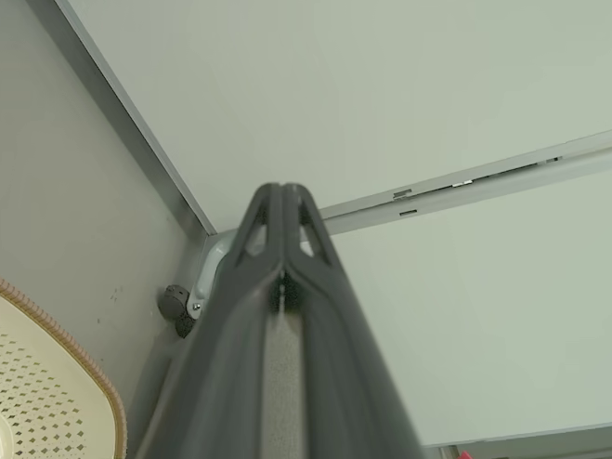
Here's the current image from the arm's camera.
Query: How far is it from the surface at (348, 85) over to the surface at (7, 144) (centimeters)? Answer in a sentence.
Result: The distance separating the surface at (348, 85) and the surface at (7, 144) is roughly 53.4 centimeters.
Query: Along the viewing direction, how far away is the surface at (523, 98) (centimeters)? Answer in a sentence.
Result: Along the camera's viewing axis, the surface at (523, 98) is 76.4 centimeters out.
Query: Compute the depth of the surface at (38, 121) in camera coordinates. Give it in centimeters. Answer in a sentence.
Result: The surface at (38, 121) sits 66.2 centimeters from the camera.
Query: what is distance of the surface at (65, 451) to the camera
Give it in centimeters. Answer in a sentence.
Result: The z-distance from the camera to the surface at (65, 451) is 51.0 centimeters.
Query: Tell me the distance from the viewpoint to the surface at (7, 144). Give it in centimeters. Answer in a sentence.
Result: The distance between the lens and the surface at (7, 144) is 60.2 centimeters.
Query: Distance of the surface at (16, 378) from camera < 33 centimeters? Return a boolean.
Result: false
